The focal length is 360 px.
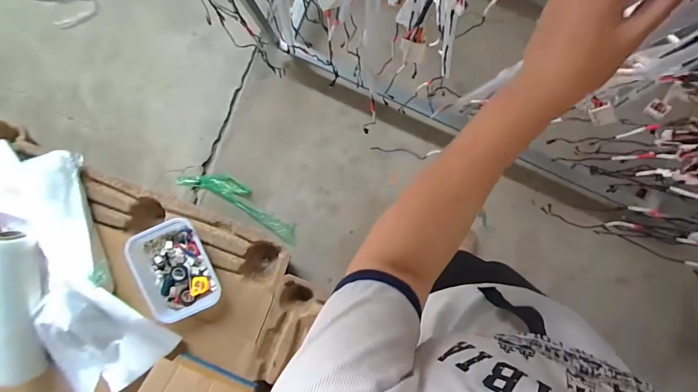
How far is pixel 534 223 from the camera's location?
4.510ft

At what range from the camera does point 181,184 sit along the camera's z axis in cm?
135.8

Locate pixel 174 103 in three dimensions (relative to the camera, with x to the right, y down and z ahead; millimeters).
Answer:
(-684, -361, 1413)

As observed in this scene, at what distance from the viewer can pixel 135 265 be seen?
1235mm

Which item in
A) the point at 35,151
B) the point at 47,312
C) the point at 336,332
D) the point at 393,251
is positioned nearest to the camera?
the point at 336,332

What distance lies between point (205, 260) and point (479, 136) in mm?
1165

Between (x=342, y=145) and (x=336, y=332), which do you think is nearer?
(x=336, y=332)

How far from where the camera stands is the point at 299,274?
4.608ft

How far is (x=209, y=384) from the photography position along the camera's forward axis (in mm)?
1078

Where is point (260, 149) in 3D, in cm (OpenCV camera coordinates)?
(-34.7, -18.3, 141.2)

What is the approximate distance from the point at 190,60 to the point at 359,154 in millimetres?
772

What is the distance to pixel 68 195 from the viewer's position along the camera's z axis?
3.938 feet

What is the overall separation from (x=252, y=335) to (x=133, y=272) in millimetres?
496

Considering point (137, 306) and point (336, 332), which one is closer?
point (336, 332)

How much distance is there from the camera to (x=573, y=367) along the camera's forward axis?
0.309 metres

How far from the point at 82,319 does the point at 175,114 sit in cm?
78.0

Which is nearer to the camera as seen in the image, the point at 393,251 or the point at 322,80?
the point at 393,251

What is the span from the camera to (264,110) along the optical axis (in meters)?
1.388

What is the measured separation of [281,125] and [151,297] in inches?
30.41

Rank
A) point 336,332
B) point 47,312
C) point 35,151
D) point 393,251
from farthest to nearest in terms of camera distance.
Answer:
point 35,151 → point 47,312 → point 393,251 → point 336,332

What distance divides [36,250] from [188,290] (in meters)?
0.494

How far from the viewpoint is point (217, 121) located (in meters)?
1.519

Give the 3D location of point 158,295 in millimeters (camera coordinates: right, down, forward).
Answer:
(-661, 346, 1250)
